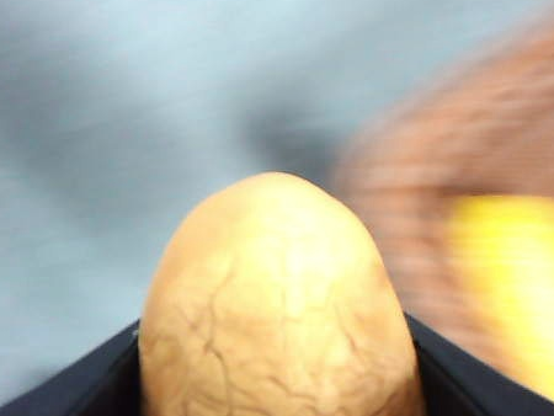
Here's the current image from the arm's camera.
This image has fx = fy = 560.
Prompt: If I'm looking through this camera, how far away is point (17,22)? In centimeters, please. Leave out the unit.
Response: 34.0

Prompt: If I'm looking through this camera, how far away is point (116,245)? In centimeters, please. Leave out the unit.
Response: 32.5

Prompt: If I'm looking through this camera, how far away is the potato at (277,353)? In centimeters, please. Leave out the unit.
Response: 11.0

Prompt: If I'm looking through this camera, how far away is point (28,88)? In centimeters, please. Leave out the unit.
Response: 33.3

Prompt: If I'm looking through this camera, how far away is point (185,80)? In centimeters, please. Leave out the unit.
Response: 35.6

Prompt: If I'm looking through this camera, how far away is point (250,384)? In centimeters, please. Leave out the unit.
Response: 11.0

